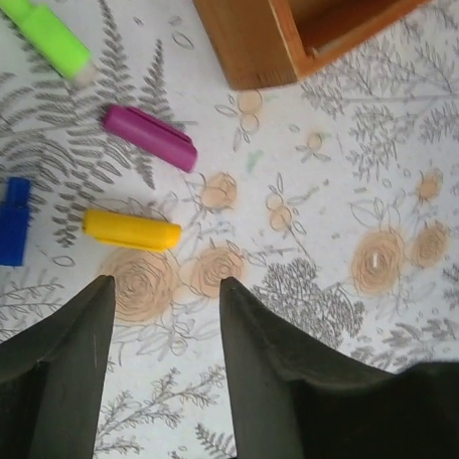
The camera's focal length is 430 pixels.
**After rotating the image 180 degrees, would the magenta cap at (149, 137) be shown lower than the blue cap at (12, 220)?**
yes

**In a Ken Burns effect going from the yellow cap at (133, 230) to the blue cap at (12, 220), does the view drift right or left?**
left

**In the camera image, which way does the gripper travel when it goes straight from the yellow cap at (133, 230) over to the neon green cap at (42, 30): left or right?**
left

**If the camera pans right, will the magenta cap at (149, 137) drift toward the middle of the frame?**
no

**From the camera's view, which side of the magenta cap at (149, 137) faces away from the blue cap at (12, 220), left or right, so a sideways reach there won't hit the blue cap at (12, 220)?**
right

